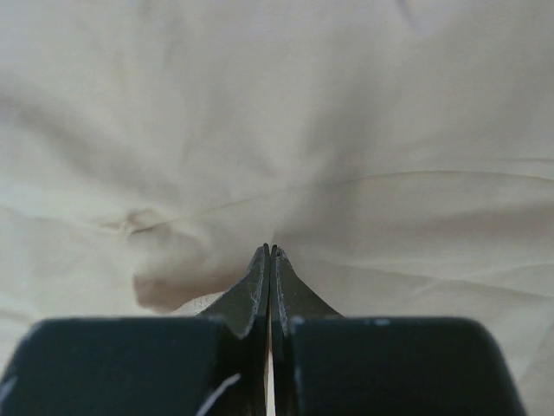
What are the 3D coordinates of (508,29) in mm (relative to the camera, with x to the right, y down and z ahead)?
(95, -73, 137)

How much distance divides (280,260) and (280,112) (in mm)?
69

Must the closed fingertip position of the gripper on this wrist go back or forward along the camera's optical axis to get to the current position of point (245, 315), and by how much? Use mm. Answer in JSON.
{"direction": "back", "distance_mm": 71}

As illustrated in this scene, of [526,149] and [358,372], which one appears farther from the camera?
[526,149]

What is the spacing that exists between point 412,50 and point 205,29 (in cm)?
9.1

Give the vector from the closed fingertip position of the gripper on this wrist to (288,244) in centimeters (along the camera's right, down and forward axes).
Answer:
(0.8, -0.3, 1.7)

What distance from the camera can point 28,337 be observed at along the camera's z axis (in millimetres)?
34

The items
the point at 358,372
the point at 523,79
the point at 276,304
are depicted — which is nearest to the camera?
the point at 358,372

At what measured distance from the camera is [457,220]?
0.154m

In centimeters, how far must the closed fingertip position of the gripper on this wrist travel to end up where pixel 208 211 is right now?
4.1

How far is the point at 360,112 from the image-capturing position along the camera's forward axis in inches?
5.90

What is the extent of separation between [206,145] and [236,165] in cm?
1.7

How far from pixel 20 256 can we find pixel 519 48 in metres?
0.263

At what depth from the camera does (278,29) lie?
147 mm

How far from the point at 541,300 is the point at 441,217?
6.2 centimetres

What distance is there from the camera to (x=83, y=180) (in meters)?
0.172

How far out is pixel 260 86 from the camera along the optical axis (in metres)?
0.153

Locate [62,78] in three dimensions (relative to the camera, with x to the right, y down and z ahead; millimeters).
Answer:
(-103, -63, 163)

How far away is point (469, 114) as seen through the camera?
145 millimetres

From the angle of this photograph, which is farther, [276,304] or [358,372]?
[276,304]

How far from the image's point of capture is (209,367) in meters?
0.033

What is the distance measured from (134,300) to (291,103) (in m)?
0.130

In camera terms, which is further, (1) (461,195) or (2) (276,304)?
(1) (461,195)

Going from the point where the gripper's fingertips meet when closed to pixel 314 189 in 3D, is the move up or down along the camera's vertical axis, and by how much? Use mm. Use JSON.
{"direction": "up", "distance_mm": 30}

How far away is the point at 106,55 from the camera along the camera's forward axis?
158mm

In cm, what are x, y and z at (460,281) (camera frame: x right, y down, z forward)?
(8.8, 3.4, 15.9)

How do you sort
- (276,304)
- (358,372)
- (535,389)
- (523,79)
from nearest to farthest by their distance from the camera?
(358,372)
(276,304)
(523,79)
(535,389)
